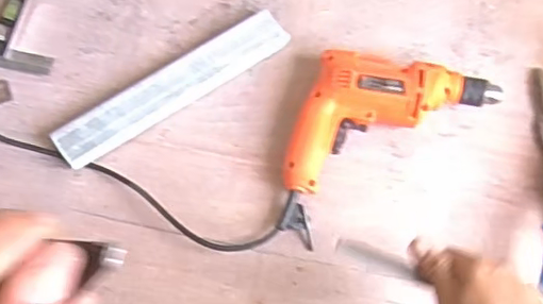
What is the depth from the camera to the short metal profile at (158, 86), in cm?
75.2
